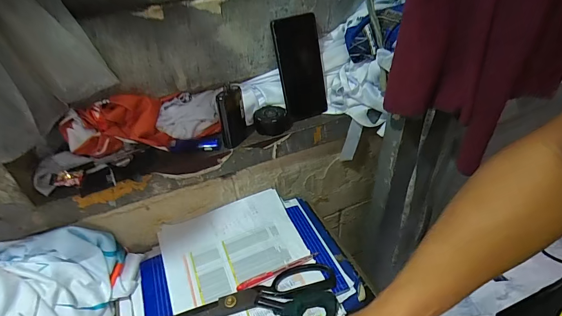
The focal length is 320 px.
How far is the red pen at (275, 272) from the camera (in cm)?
48.7
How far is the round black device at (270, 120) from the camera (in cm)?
54.8
